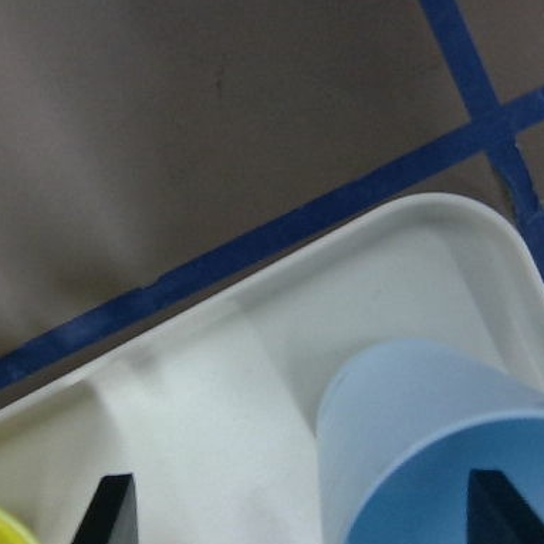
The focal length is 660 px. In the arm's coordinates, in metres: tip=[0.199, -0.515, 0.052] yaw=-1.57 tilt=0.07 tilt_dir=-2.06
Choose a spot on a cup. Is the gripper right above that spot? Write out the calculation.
Cup: pixel (412, 415)
Spot straight below the gripper: (275, 409)
Error right in the picture ≈ 0.033 m
Error up in the picture ≈ 0.012 m
Picture right, in the arm's axes = (cos(yaw), sin(yaw)) = (cos(-1.57), sin(-1.57)) = (0.001, -1.000)
Picture up, in the arm's axes = (-sin(yaw), cos(yaw)) = (1.000, 0.001)
Move = error right × picture right + error up × picture up = 0.033 × (0.001, -1.000) + 0.012 × (1.000, 0.001) = (0.012, -0.033) m
Goal = tip + move = (0.199, -0.515) + (0.012, -0.033) = (0.211, -0.548) m
Length of the move = √(0.012² + (-0.033)²) = 0.035 m
Lined up (within 0.02 m)? 0.035 ≥ 0.02, so no
